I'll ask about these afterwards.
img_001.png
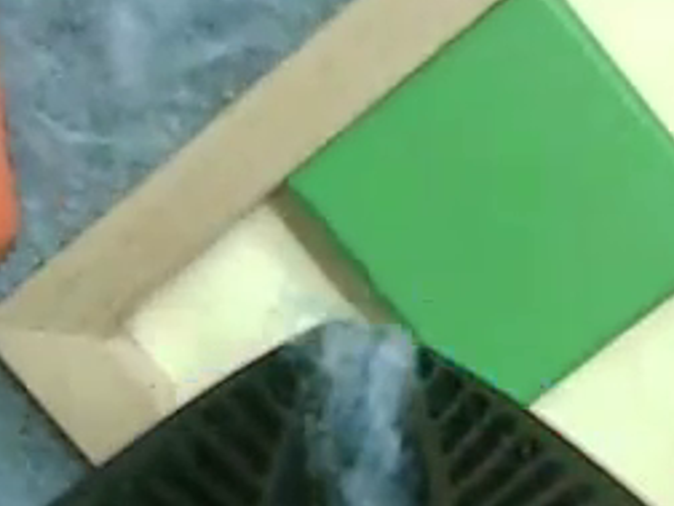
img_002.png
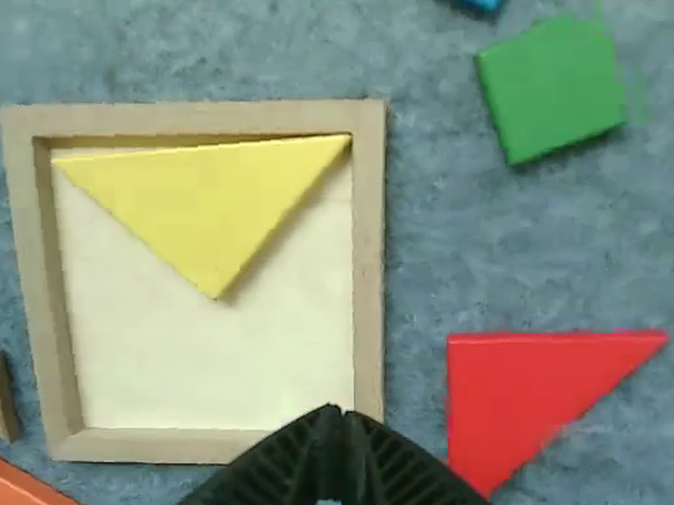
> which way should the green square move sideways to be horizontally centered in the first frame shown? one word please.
left
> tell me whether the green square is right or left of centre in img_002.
right
